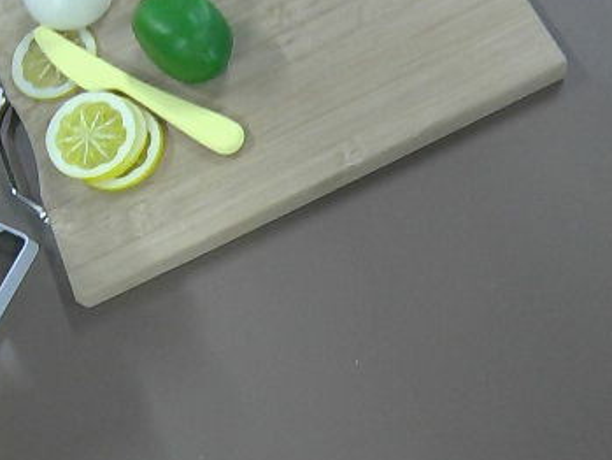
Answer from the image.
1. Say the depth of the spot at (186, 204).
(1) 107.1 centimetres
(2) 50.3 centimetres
2
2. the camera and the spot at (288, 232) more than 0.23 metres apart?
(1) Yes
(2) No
1
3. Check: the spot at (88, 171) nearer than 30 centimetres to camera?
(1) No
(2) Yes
1
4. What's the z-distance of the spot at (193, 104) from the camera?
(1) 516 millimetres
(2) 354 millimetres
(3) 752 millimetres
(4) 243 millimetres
1
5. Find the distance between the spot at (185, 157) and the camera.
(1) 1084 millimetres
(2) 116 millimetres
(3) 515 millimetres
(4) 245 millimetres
3
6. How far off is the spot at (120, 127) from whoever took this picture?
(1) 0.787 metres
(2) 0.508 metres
2
